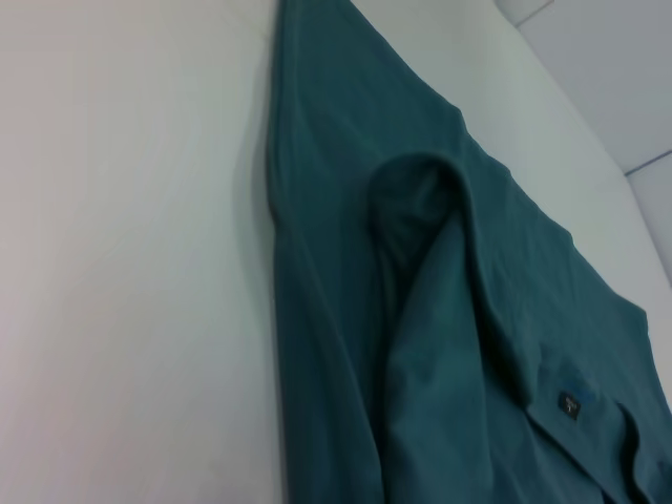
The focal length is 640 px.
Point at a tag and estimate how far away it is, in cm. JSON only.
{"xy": [568, 403], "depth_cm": 38.7}
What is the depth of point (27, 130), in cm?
19.0
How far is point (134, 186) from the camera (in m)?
0.213
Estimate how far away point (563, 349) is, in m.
0.428
